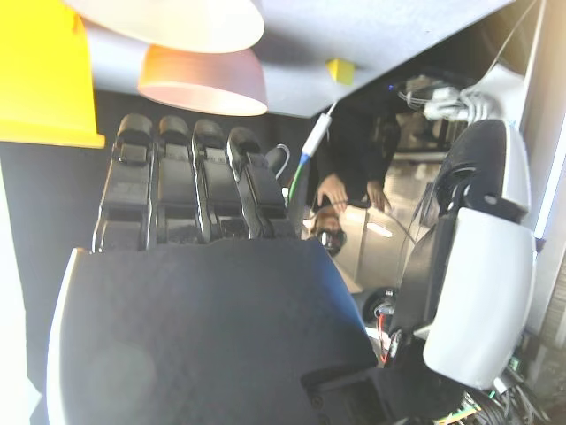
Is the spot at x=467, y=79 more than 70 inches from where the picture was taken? Nope.
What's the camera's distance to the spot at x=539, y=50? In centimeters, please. About 39.7 centimeters from the camera.
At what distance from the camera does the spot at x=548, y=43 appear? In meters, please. Maybe 0.384 meters.
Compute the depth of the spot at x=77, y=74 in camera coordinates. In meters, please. Roughly 0.248 meters.
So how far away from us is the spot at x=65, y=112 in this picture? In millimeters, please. It's roughly 230 millimeters from the lens.
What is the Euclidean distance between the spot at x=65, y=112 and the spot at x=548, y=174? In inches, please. It's about 22.6 inches.
